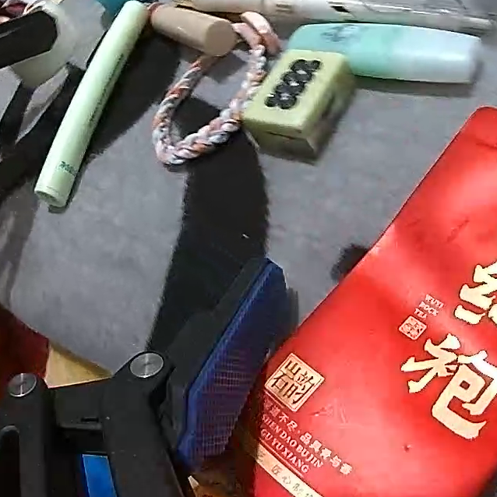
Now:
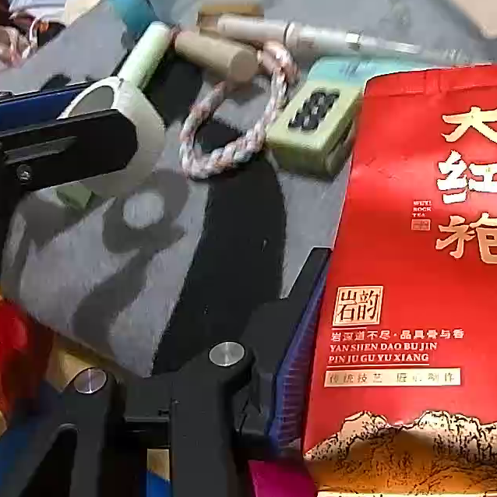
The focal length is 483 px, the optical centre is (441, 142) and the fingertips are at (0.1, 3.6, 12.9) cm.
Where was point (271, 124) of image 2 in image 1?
[248, 101]
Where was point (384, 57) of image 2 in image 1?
[371, 20]
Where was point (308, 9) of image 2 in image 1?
out of view
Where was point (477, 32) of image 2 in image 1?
out of view
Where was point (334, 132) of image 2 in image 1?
[315, 107]
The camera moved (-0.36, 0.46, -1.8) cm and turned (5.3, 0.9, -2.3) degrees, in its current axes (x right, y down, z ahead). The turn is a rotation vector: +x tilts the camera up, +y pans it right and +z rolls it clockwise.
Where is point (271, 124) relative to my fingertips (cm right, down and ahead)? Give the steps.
Match in image 1: (248, 101)
Lens distortion: too large to triangulate
Depth by eye: about 17.8 cm
Right of the camera: about -6.5 cm
Down from the camera: about -0.7 cm
From the fingertips = (right, down, depth) - fingertips = (-6.5, -0.7, 17.8) - (0.1, 3.6, 12.9) = (-6.6, -4.3, 4.9) cm
Is that point where the fingertips would close? no
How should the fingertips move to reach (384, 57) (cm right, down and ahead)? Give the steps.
Match in image 1: (371, 20)
Lens distortion: too large to triangulate
Depth by eye: about 19.9 cm
Right of the camera = (x - centre x) * depth / focal length = (384 - 441) * 19.9 / 483 = -2.3 cm
Down from the camera = (y - centre y) * depth / focal length = (57 - 142) * 19.9 / 483 = -3.5 cm
From the fingertips = (right, down, depth) - fingertips = (-2.3, -3.5, 19.9) - (0.1, 3.6, 12.9) = (-2.4, -7.1, 7.0) cm
Is that point where the fingertips would close? no
